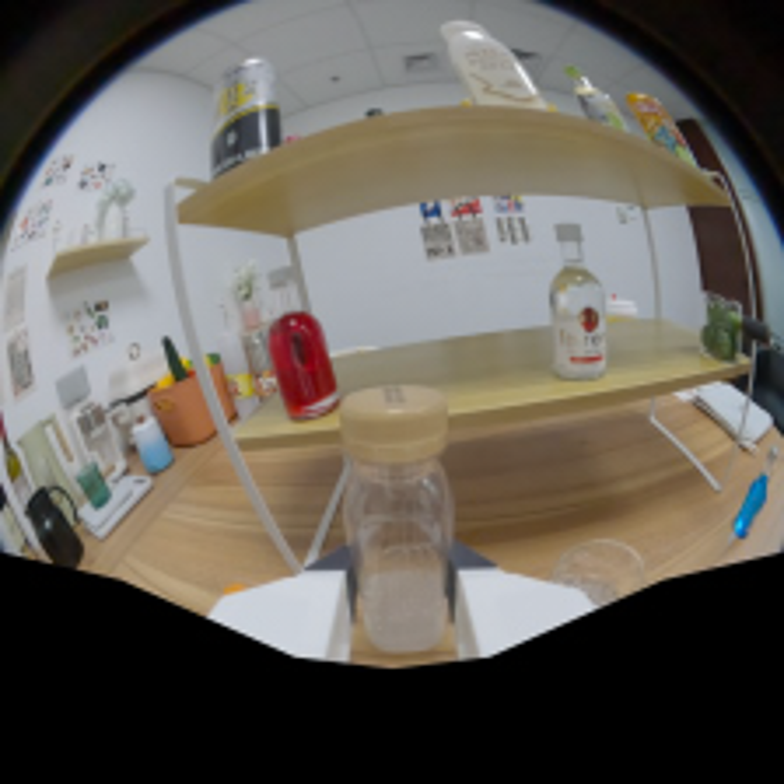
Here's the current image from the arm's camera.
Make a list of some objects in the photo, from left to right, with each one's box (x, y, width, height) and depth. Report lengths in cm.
orange storage basket: [147, 364, 91, 84]; 55.5 cm
wooden two-tier shelf: [168, 108, 581, 459]; 15.7 cm
red bottle: [270, 312, 70, 108]; 18.5 cm
clear glass liquor bottle: [550, 224, 56, 158]; 14.7 cm
clear glass bowl: [550, 539, 94, 67]; 13.4 cm

